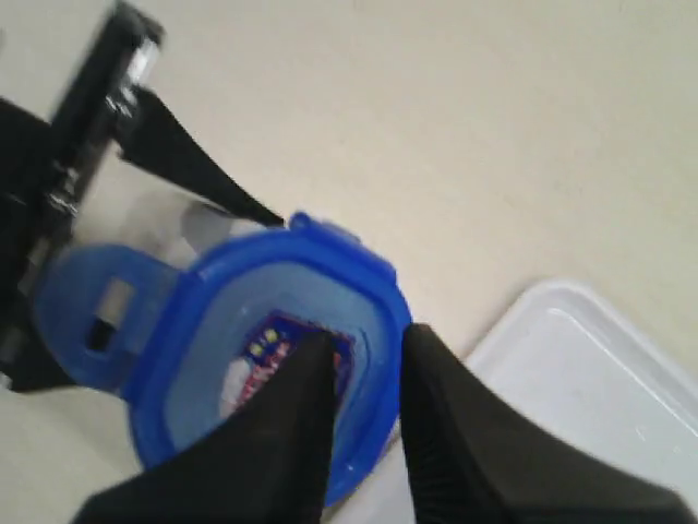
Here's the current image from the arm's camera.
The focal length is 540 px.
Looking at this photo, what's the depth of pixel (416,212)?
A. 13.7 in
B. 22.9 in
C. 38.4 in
A. 13.7 in
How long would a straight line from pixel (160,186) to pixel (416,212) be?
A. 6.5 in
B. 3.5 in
A. 6.5 in
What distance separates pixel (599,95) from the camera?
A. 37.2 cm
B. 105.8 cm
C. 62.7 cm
A. 37.2 cm
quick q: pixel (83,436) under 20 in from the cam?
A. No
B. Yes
B. Yes
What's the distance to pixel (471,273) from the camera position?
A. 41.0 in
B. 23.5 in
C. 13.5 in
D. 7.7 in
C. 13.5 in
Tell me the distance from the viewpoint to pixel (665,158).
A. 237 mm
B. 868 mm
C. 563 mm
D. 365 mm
D. 365 mm
